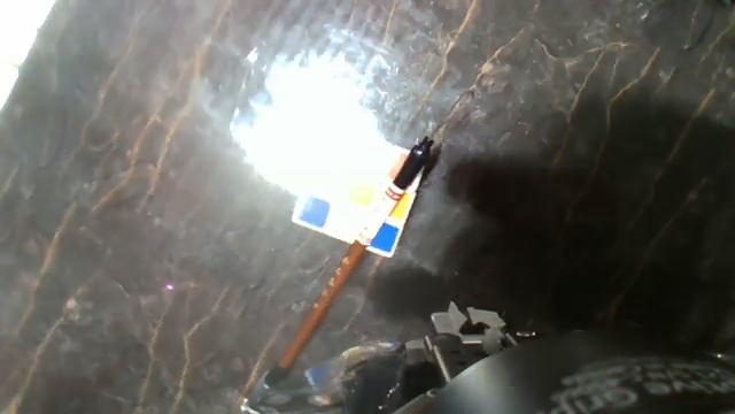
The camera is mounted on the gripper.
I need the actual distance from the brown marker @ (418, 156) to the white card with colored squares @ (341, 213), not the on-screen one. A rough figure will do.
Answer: 0.06 m
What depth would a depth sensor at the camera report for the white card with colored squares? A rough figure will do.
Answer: 0.32 m
